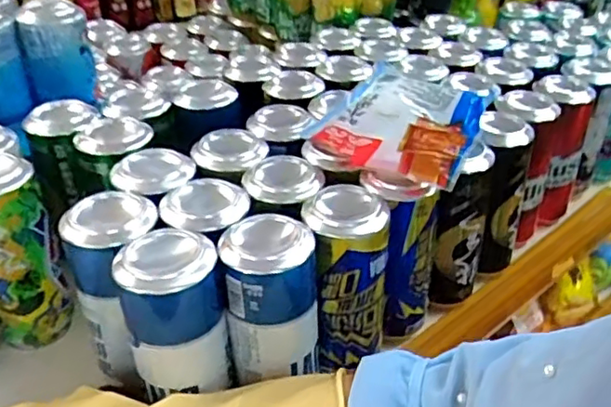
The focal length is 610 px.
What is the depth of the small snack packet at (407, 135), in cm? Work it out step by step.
Edge pixels: (306, 127), (458, 178)
Real size ≈ 14.0 cm
Apparent size = √((458 - 306)² + (178 - 127)²) = 160 px
Distance from the camera = focal length × real size / apparent size = 610 × 14.0 / 160 = 53.4 cm
